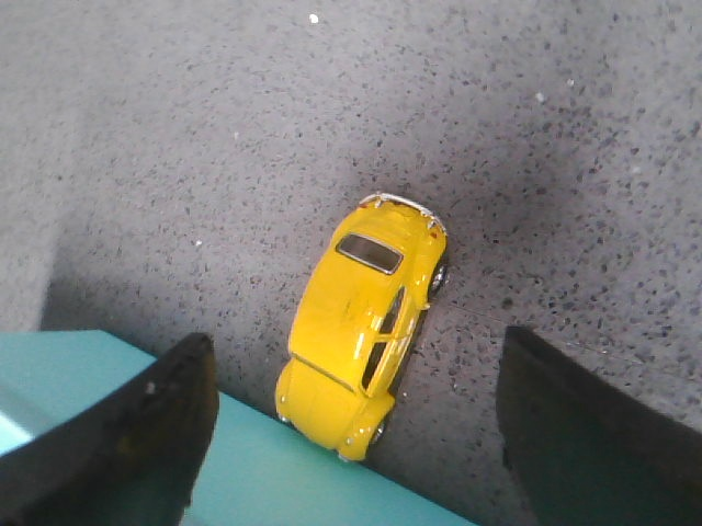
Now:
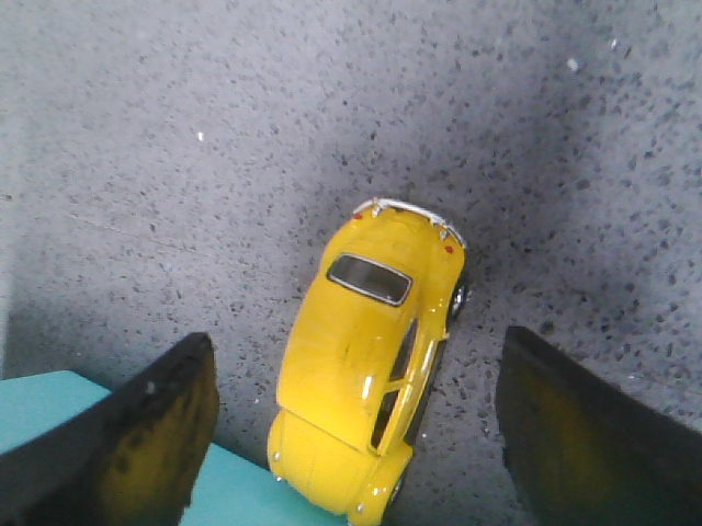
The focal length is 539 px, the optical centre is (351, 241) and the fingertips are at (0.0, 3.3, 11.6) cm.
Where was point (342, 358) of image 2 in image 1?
[343, 312]
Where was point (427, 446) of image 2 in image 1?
[406, 399]
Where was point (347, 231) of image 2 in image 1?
[353, 217]
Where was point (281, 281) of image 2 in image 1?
[294, 259]
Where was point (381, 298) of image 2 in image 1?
[377, 267]
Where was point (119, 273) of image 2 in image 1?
[154, 248]
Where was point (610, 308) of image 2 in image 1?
[556, 289]
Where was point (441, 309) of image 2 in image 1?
[424, 282]
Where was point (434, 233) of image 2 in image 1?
[423, 222]
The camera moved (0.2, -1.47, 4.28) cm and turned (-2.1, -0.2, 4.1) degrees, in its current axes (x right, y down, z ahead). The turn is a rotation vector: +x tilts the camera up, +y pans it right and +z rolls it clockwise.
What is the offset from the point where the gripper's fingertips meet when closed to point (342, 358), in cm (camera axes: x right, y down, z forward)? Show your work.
Match in image 1: (343, 312)
Lens distortion: small
With the camera's turn undone = (343, 312) rotated by (2.1, 0.2, -4.1) degrees = (349, 292)
Shift in y = 292 − 358 = -66 px
Pixels from centre = 292 − 241 = 51 px
Depth = (focal length × move down − pixels from centre × move ahead) ÷ shift = (539 × (-1.47) − 51 × 4.28) ÷ (-66) = (-792.33 − 218.28) ÷ (-66) = -1010.61 ÷ (-66) = 15.3 cm
Right of the camera = (x − centre x) × depth ÷ focal length = (342 − 351) × 15.3 ÷ 539 = -0.3 cm
Down from the camera = (y − centre y) × depth ÷ focal length = (358 − 241) × 15.3 ÷ 539 = 3.3 cm
Offset = (right, down, depth) − fingertips = (-0.3, 3.3, 15.3) − (0.0, 3.3, 11.6) = (-0.3, 0.0, 3.7) cm
Would closing now pinch that exact spot? no
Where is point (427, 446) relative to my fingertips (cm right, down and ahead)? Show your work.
Match in image 1: (406, 399)
Lens distortion: small
With the camera's turn undone = (406, 399) rotated by (2.1, 0.2, -4.1) degrees = (418, 373)
Shift in y = 373 − 446 = -73 px
Pixels from centre = 373 − 241 = 132 px
Depth = (focal length × move down − pixels from centre × move ahead) ÷ shift = (539 × (-1.47) − 132 × 4.28) ÷ (-73) = (-792.33 − 564.96) ÷ (-73) = -1357.29 ÷ (-73) = 18.6 cm
Right of the camera = (x − centre x) × depth ÷ focal length = (427 − 351) × 18.6 ÷ 539 = 2.6 cm
Down from the camera = (y − centre y) × depth ÷ focal length = (446 − 241) × 18.6 ÷ 539 = 7.1 cm
Offset = (right, down, depth) − fingertips = (2.6, 7.1, 18.6) − (0.0, 3.3, 11.6) = (2.6, 3.8, 7.0) cm
Would closing now pinch that exact spot? no
